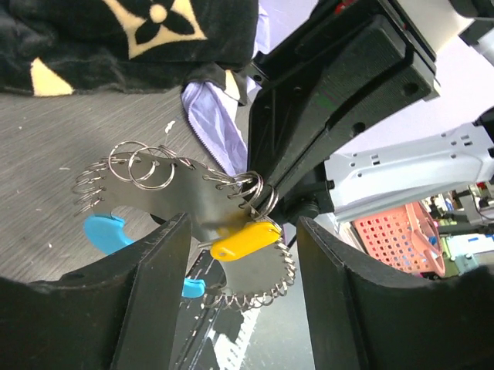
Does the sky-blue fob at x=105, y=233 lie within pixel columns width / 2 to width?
no
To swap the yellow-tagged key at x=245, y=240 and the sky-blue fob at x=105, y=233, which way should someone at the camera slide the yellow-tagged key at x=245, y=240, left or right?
left
